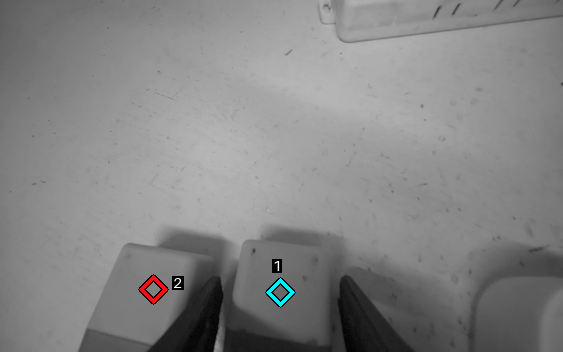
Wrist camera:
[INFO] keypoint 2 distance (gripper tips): 55 mm.
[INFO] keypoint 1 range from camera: 76 mm.
